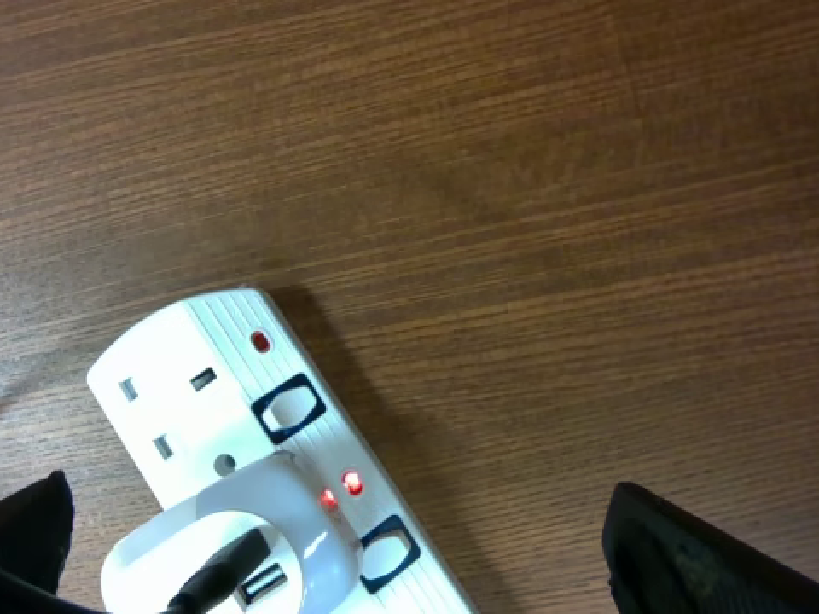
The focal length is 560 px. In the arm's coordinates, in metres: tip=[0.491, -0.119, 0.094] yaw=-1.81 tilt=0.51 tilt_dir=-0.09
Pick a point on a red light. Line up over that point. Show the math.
Red light: at (350, 478)
Going straight down, the gripper lands at: (363, 432)
Offset right in the picture ~ -0.004 m
Offset up in the picture ~ -0.013 m
Picture right, in the arm's axes = (cos(yaw), sin(yaw)) = (cos(-1.81), sin(-1.81)) = (-0.237, -0.972)
Picture up, in the arm's axes = (-sin(yaw), cos(yaw)) = (0.972, -0.237)
Move = offset right * picture right + offset up * picture up = -0.004 * (-0.237, -0.972) + (-0.013) * (0.972, -0.237) = (-0.012, 0.007) m
New position = tip + move = (0.491, -0.119) + (-0.012, 0.007) = (0.479, -0.112) m
Length of the move = sqrt((-0.012)**2 + 0.007**2) = 0.014 m
Lined up before the move (within 0.02 m)? 0.014 < 0.02, so yes
